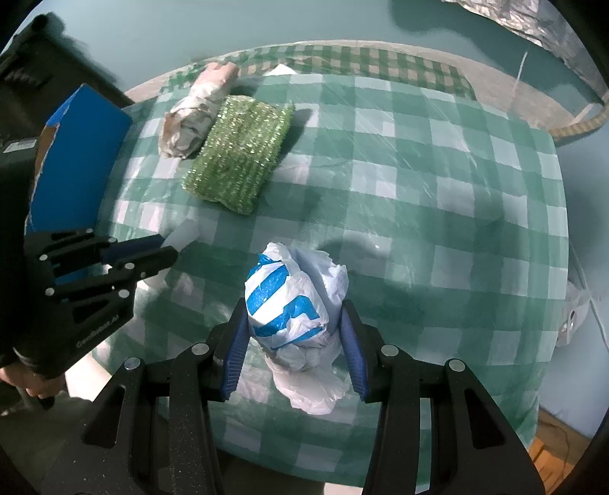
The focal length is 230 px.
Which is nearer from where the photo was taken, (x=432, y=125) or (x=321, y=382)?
(x=321, y=382)

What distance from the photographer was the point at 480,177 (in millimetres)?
148

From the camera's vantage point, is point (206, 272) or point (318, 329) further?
point (206, 272)

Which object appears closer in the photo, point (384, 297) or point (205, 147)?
point (384, 297)

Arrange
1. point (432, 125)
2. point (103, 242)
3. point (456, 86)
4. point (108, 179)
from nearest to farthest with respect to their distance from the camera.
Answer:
point (103, 242) < point (432, 125) < point (108, 179) < point (456, 86)

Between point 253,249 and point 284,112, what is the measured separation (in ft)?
0.387

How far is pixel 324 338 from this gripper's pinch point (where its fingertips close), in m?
0.032

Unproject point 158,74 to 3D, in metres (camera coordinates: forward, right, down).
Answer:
(0.704, -0.607, -0.766)

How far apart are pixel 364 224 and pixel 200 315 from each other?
0.152 m

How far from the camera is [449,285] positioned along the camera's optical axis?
0.145 m

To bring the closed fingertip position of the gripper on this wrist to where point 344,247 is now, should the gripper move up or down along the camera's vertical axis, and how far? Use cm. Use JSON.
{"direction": "up", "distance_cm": 3.6}

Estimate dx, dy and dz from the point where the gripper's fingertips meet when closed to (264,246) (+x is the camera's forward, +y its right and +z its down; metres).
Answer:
(0.051, -0.024, -0.036)

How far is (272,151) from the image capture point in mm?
180

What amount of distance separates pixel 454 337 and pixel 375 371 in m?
0.119

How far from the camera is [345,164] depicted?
0.177 metres

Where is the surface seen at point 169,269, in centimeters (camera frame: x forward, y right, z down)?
(19.8, -11.7, 2.1)

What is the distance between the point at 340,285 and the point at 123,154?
1.098 ft

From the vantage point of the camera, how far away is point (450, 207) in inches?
6.00

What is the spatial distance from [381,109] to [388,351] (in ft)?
0.649

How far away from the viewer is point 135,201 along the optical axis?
224 mm

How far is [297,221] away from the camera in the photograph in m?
0.178

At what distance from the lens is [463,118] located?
157 millimetres

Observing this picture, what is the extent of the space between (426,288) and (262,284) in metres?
0.121

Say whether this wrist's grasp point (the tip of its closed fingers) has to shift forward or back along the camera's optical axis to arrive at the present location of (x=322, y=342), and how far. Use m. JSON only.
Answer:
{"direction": "back", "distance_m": 0.029}

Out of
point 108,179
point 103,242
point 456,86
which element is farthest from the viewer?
point 456,86

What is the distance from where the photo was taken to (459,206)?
0.495 feet

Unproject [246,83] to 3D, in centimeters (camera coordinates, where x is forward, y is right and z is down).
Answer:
(21.5, -5.5, -18.3)
